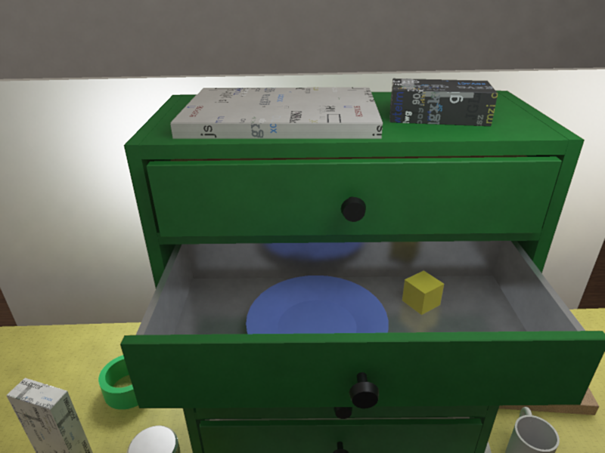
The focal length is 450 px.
[request] I want to know how far the cube at pixel 423,292 is from the camera. In cm, please. Round it. Answer in JSON.
[reply] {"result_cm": 56}
[request] distance from the box at pixel 442,102 to point 389,352? In cm, please. Round it. Answer in JSON.
[reply] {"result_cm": 29}
[request] Is it the mug at pixel 532,435 or the book at pixel 280,114 that's closer to the camera? Answer in JSON.
[reply] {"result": "book"}
[request] The box at pixel 442,102 is how far from the camera? In cm, please. Round it. Answer in JSON.
[reply] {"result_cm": 52}
[request] How big is the depth gap between point 20,312 and point 116,380? In cm, please. Round it. Answer in JSON.
[reply] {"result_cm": 36}
[request] For point 389,352 and point 126,185, whose distance to the camera is larger? Answer in JSON.
[reply] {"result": "point 126,185"}
